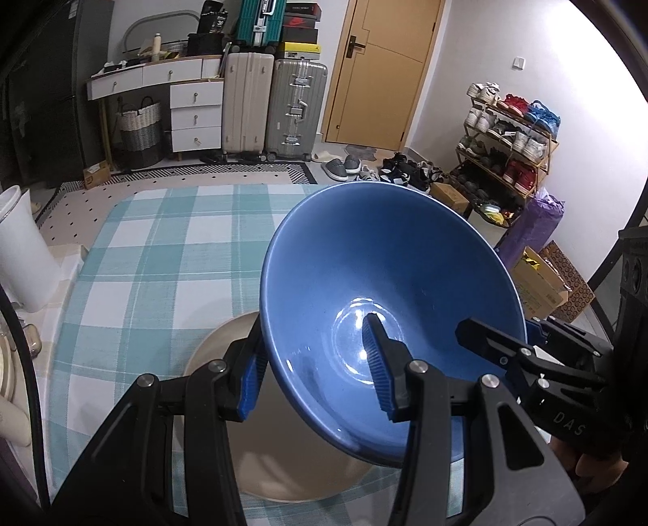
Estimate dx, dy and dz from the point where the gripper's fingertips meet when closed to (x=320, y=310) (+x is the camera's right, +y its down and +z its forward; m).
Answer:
(0.002, 0.002, 0.024)

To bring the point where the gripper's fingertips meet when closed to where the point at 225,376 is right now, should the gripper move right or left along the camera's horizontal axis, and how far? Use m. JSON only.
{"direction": "left", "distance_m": 0.030}

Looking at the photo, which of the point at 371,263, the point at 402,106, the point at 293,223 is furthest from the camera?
the point at 402,106

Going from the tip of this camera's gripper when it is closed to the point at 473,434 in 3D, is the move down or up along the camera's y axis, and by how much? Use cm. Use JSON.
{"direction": "down", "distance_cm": 2.4}

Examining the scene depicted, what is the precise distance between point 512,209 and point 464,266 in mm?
1581

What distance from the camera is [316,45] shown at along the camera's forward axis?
125.3cm

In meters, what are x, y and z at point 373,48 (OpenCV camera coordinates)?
(0.492, -1.781, 1.588)

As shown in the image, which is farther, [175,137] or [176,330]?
[175,137]

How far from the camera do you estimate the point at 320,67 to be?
1.261 meters

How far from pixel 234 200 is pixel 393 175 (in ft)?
4.809

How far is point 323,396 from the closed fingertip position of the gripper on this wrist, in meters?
0.044

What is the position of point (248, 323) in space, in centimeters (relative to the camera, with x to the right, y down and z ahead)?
(-7.5, 7.7, 25.8)

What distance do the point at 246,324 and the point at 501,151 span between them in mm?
1860

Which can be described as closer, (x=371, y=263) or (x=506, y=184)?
(x=371, y=263)

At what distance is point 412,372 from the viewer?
7.2 cm

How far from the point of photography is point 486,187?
56.14 inches

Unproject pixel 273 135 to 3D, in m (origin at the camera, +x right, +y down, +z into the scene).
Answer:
(-0.297, -0.788, 1.536)

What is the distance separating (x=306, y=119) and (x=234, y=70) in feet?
1.947

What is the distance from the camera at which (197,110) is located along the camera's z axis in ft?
4.122

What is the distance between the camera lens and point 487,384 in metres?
0.060

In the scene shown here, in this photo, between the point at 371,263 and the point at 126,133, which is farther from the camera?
the point at 126,133

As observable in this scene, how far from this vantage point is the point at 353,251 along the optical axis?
17.8cm

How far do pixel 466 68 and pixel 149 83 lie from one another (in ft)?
8.020

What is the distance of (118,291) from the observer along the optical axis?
10.62 inches

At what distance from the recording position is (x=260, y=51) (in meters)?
1.150

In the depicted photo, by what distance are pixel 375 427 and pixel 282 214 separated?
16.12 inches

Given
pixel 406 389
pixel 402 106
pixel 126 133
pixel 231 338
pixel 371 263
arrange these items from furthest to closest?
pixel 402 106 > pixel 126 133 > pixel 231 338 > pixel 371 263 > pixel 406 389
